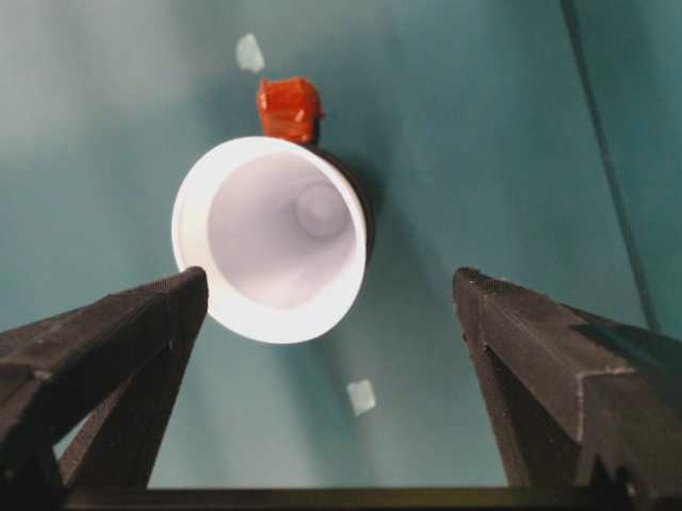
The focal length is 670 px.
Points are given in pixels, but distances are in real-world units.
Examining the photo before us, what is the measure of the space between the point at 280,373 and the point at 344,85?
154mm

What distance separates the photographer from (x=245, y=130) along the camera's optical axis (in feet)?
1.12

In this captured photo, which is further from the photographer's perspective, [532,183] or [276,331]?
[532,183]

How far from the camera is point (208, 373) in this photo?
362 mm

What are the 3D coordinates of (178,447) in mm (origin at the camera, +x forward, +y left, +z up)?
(370, 98, -90)

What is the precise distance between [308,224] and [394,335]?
0.07 metres

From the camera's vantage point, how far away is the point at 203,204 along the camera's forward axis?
0.27m

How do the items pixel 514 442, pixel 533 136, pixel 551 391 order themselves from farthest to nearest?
pixel 533 136, pixel 514 442, pixel 551 391

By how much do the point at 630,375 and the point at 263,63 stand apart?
1.000 feet

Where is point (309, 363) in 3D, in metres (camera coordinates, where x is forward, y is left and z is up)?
(0.358, 0.024, -0.041)

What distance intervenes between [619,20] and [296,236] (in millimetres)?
192

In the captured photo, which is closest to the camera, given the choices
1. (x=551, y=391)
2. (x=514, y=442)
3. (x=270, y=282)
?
(x=551, y=391)

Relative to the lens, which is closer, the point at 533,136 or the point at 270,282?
the point at 270,282

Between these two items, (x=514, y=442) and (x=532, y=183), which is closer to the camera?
(x=514, y=442)

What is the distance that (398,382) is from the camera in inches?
14.06

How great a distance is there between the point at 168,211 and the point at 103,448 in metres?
0.28

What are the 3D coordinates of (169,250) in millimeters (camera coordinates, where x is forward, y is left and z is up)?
(354, 98, 19)

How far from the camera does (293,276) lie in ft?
1.03

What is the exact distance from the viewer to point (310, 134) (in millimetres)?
280

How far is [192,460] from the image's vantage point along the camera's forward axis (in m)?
0.37

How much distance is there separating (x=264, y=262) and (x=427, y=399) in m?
0.12

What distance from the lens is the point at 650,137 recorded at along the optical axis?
33.2cm

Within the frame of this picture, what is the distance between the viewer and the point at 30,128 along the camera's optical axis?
0.35 meters
